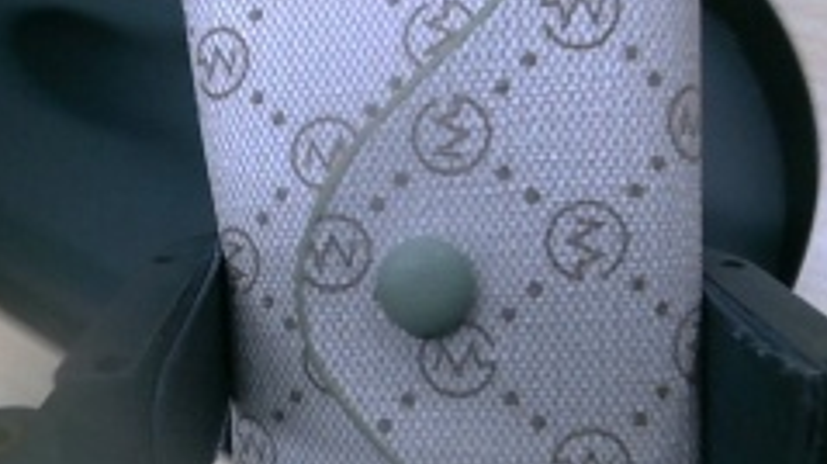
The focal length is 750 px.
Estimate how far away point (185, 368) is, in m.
0.076
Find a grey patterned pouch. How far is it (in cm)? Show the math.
Pixel: (448, 81)
Edge pixels: (231, 264), (698, 255)
Apparent size = sqrt((698 - 231)^2 + (264 - 255)^2) = 467 px
Real size ≈ 5.1 cm
Depth = focal length * real size / apparent size = 750 * 5.1 / 467 = 8.2 cm
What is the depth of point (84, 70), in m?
0.239
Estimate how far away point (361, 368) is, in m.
0.082
